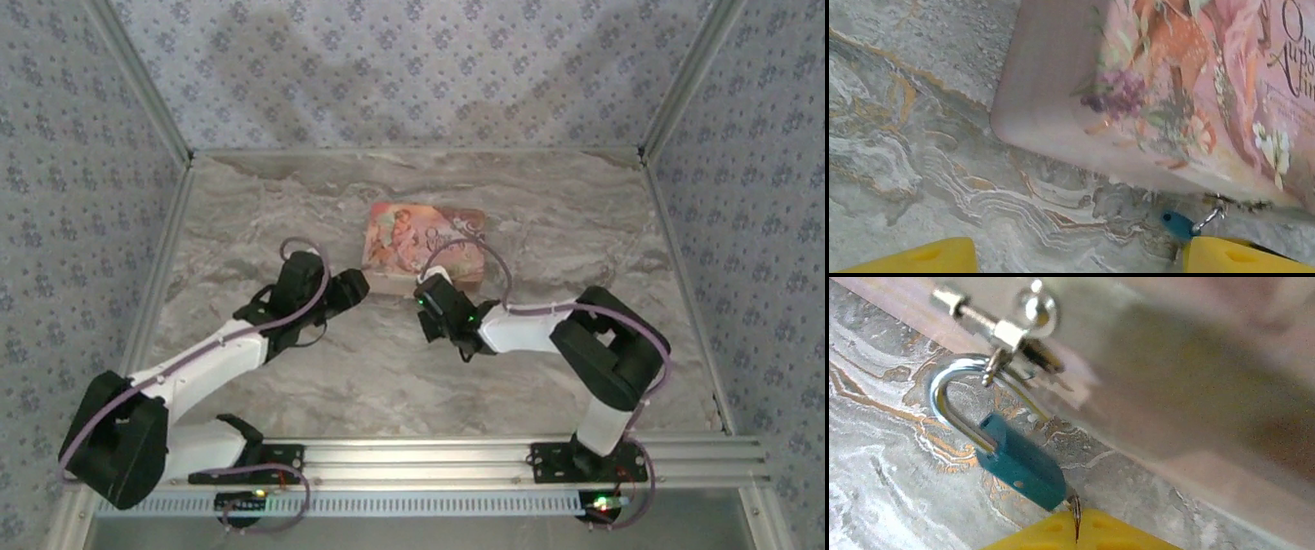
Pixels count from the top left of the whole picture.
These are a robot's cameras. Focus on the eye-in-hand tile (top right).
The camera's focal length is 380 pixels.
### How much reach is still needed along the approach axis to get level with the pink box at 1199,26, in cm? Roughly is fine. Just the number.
10

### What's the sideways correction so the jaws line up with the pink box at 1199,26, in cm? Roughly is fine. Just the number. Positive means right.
+5

